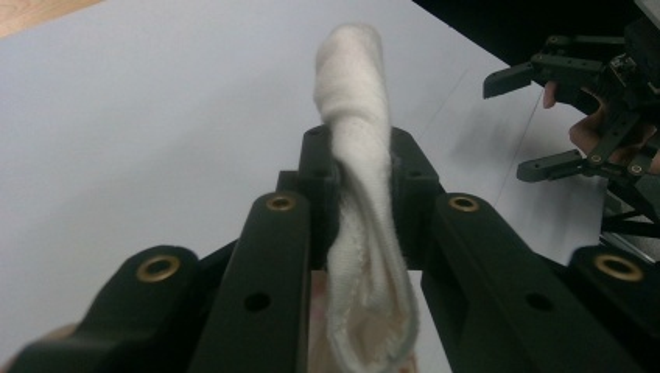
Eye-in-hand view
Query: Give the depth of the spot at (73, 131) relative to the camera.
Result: 23.3 cm
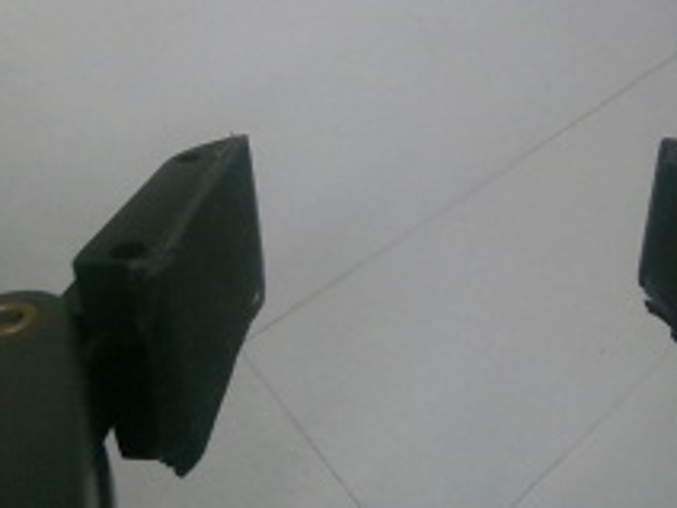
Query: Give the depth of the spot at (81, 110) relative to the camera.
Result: 26.3 cm
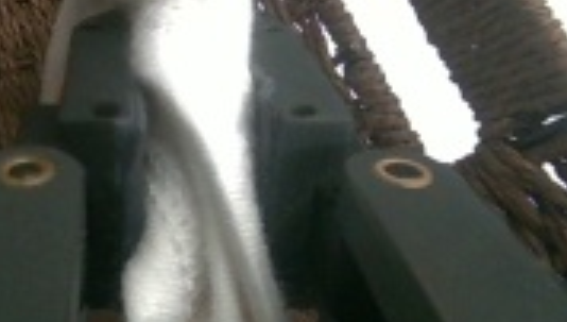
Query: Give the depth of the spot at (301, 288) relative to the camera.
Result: 9.9 cm
